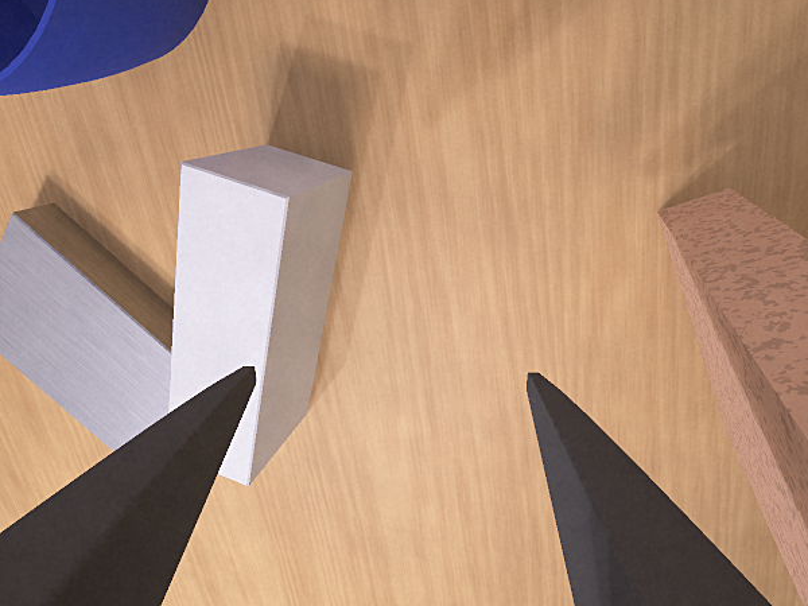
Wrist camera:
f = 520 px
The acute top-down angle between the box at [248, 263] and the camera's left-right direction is 77 deg.
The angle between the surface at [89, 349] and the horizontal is 0 deg.
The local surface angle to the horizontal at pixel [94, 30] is 86 deg.
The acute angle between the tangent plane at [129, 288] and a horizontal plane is 90 deg.
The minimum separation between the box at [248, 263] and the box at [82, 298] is 0.007 m.
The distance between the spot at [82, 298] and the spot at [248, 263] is 0.137 m.
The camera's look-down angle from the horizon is 61 deg.
